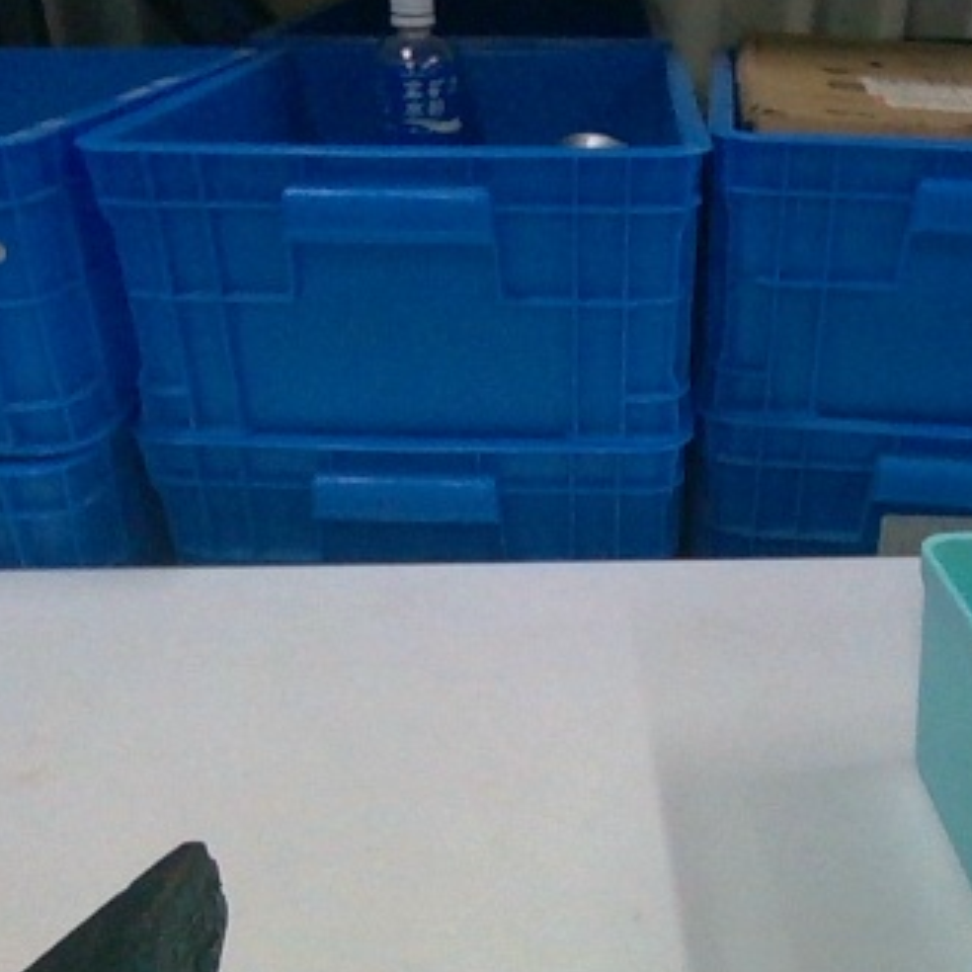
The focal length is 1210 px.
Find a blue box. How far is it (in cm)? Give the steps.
Pixel: (336, 280)
Endpoints: (117, 241), (694, 241)
Size in the image = 694 - 117 = 577 px
True size ≈ 29.3 cm
Depth = focal length × true size / size in the image = 1210 × 29.3 / 577 = 61.4 cm
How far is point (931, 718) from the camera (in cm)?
46.7
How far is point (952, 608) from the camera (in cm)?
42.4
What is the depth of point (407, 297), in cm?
61.9
